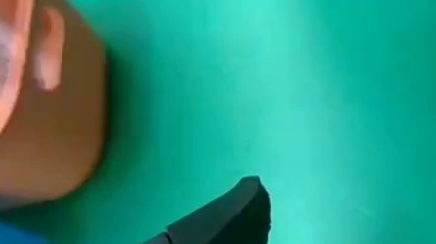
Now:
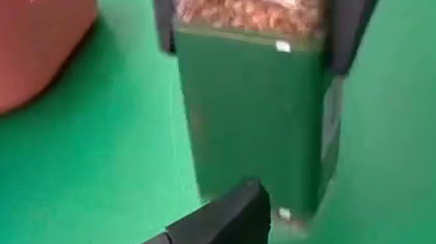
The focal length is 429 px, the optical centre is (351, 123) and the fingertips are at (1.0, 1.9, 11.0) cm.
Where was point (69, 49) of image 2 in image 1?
[102, 102]
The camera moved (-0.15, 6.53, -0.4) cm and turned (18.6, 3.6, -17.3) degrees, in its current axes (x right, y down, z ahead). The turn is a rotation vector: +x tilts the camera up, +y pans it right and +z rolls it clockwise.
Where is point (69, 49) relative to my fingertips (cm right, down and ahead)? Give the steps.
Same point in image 1: (102, 102)
Lens distortion: small
With the camera's turn undone = (102, 102) rotated by (-18.6, -3.6, 17.3) degrees = (60, 161)
Parallax in y = 161 - 49 = 112 px
Pixels from centre = 161 - 123 = 38 px
Depth = (focal length · move down - pixels from centre · move ahead) / parallax = (429 · 6.53 - 38 · (-0.4)) / 112 = (2801.37 - (-15.2)) / 112 = 2816.57 / 112 = 25.1 cm
Right of the camera ≈ -16.7 cm
Down from the camera ≈ -4.4 cm
From the fingertips = (right, down, depth) - fingertips = (-16.7, -4.4, 25.1) - (1.0, 1.9, 11.0) = (-17.7, -6.3, 14.1) cm
If I closed now, would that point be between the fingertips? no
